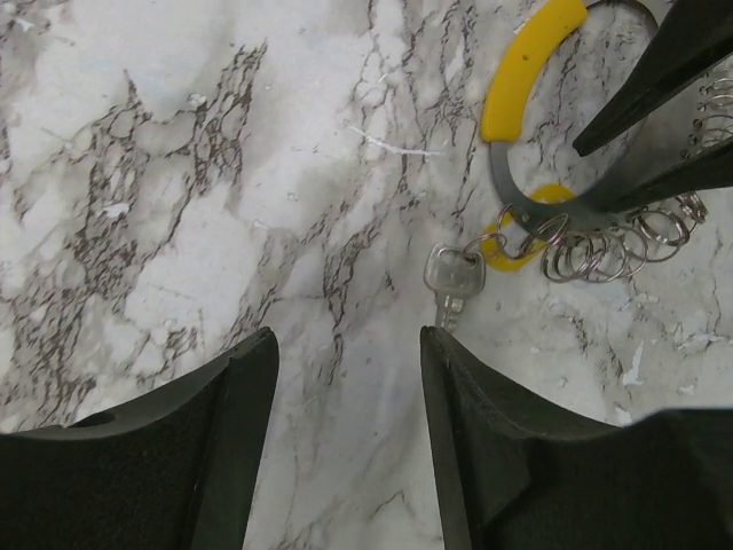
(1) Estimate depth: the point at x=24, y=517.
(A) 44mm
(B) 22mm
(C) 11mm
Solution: (A) 44mm
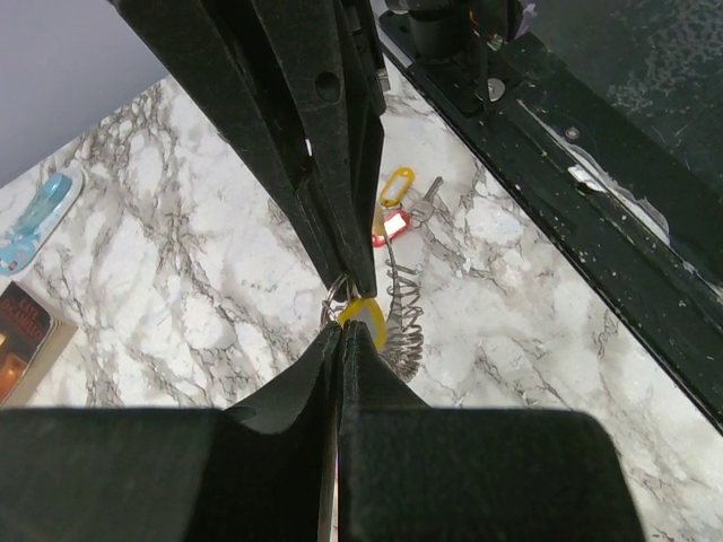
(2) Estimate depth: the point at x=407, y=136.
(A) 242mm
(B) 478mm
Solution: (B) 478mm
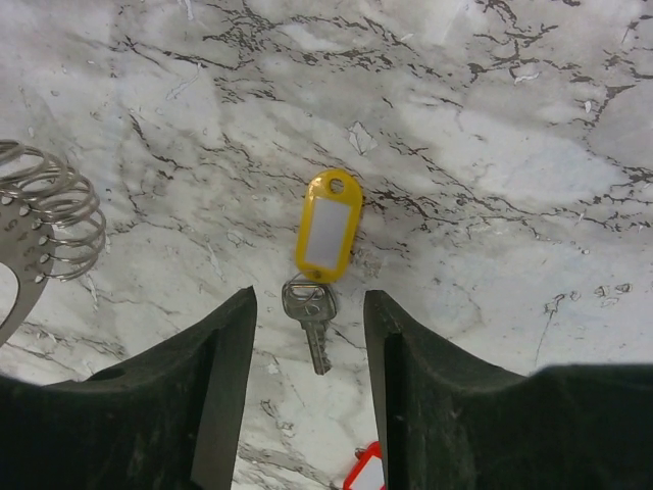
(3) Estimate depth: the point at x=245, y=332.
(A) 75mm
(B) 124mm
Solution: (B) 124mm
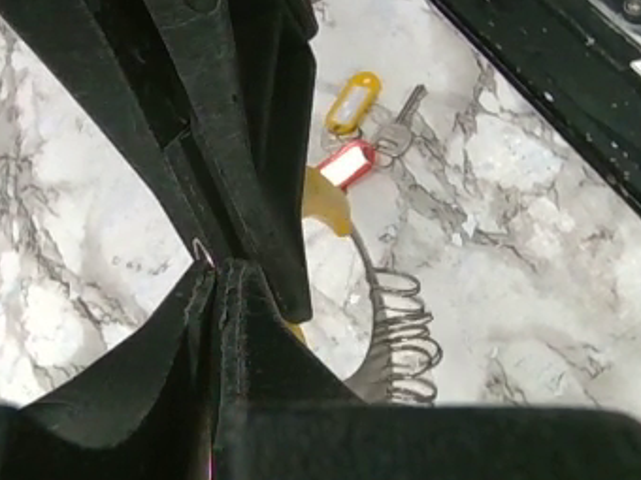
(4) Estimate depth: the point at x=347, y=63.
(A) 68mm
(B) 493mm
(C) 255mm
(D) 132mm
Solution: (B) 493mm
